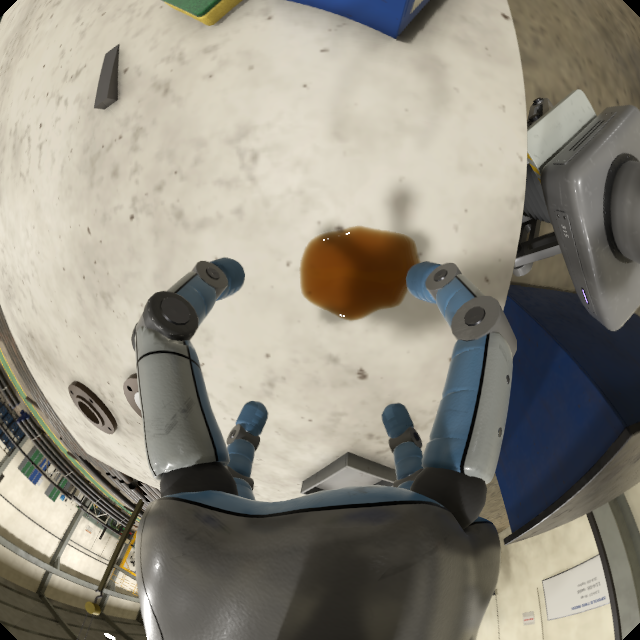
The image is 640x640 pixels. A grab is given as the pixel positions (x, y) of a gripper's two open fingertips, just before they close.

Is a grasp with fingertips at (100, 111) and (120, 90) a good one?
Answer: Yes

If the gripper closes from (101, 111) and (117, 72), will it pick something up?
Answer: No

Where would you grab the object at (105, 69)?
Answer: [[94, 90], [126, 72]]

